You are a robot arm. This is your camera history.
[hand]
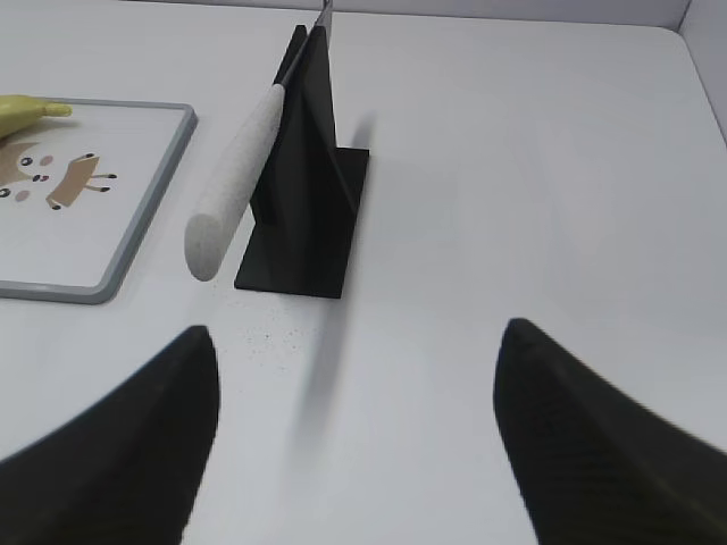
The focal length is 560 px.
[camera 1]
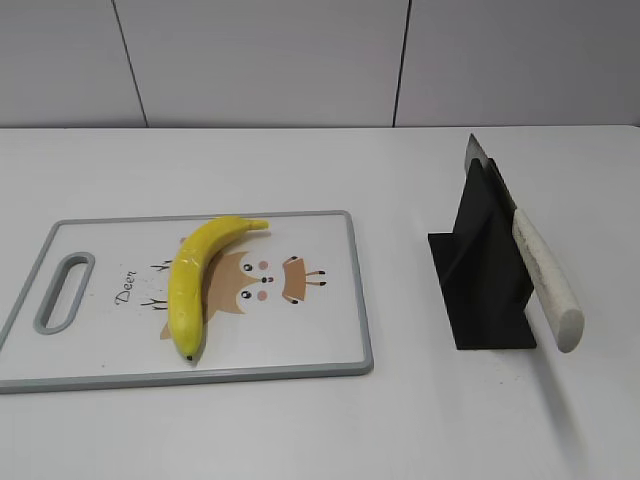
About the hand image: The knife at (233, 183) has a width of 2 cm.
